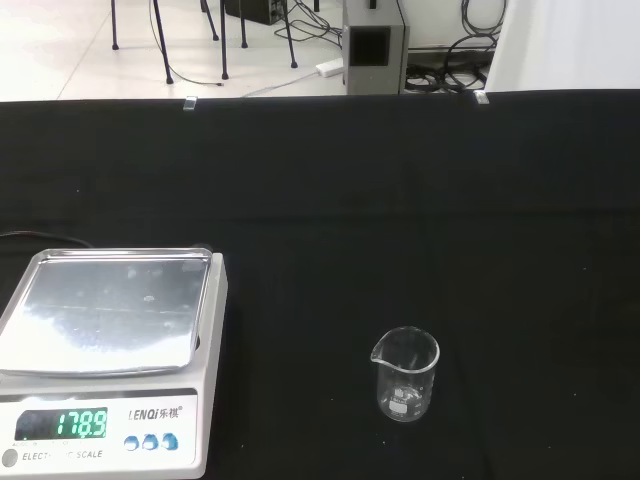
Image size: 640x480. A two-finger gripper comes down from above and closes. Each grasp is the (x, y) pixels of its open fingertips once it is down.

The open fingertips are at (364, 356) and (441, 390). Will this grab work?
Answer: Yes

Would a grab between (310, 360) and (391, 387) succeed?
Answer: No

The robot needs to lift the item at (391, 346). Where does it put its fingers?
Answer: [[360, 359], [447, 375]]

